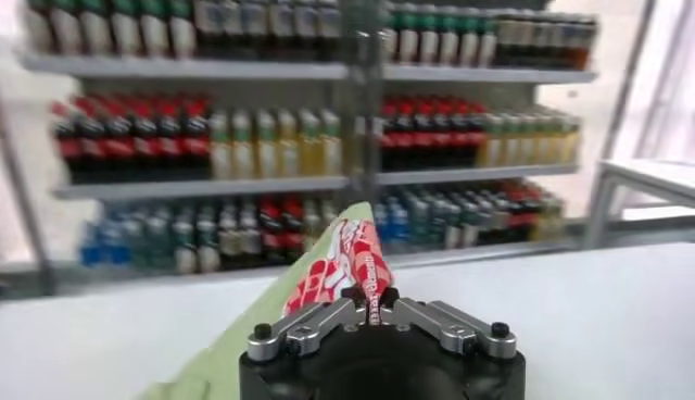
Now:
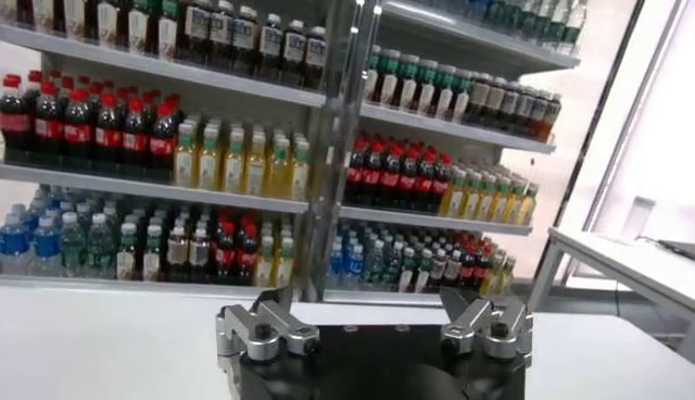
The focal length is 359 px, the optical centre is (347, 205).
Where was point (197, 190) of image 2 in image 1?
[238, 182]
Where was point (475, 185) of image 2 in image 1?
[512, 130]
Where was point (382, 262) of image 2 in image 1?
[427, 223]
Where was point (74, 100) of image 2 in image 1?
[112, 116]
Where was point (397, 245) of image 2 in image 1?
[439, 203]
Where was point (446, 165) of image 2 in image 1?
[479, 114]
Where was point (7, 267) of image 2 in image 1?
[90, 278]
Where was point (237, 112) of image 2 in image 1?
[263, 99]
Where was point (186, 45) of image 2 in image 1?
[202, 41]
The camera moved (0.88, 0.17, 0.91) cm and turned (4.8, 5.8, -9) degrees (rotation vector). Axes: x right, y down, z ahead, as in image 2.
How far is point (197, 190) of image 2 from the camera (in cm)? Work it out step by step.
Match in image 1: (238, 182)
Lens distortion: small
Corrected for the turn = (238, 182) rotated by (-4.8, -5.8, 9) degrees = (200, 191)
Shift in x = 200 − 197 = 3 px, too small to triangulate
Depth ≈ 111.2 cm
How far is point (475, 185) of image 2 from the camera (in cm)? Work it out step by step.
Match in image 1: (512, 130)
Lens distortion: small
Corrected for the turn = (512, 130) rotated by (-4.8, -5.8, 9) degrees = (475, 186)
Shift in y = 186 − 185 = 1 px, too small to triangulate
Depth ≈ 139.7 cm
